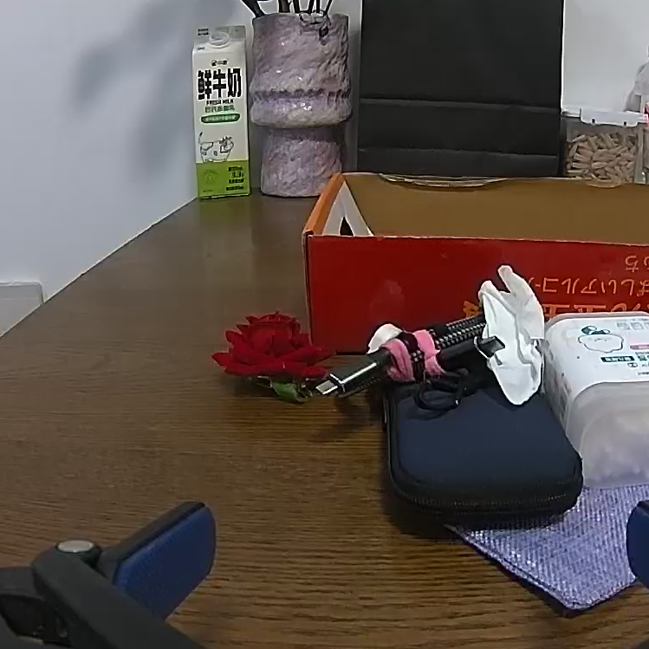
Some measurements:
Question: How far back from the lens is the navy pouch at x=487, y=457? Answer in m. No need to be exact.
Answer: Looks like 0.23 m.

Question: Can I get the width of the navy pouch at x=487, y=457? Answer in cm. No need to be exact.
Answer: Probably around 7 cm.

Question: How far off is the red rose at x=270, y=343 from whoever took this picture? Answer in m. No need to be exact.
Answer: It's roughly 0.32 m from the lens.

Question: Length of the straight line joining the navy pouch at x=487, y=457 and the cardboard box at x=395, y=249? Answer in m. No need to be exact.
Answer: 0.15 m or so.

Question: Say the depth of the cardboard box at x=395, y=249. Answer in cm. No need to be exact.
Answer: Close to 35 cm.

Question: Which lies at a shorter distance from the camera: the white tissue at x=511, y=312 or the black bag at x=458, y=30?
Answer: The white tissue sits closer.

